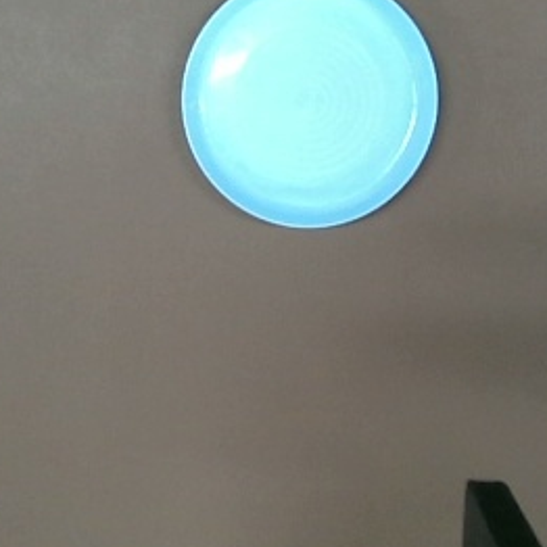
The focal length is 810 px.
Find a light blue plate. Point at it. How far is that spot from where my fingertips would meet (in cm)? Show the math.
Where the fingertips would meet: at (225, 525), depth ≈ 16.4 cm
Light blue plate: at (307, 90), depth ≈ 59.8 cm
Ahead = object depth - fingertip depth = 59.8 - 16.4 = 43.4 cm
Right of the fingertips ≈ 3.4 cm
Down from the fingertips ≈ -15.7 cm
Straight-line distance = sqrt(ahead^2 + right^2 + down^2) = sqrt(43.4^2 + 3.4^2 + (-15.7)^2) = 46.3 cm
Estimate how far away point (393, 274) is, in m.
0.620
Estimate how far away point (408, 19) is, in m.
0.579
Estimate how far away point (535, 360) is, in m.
0.623
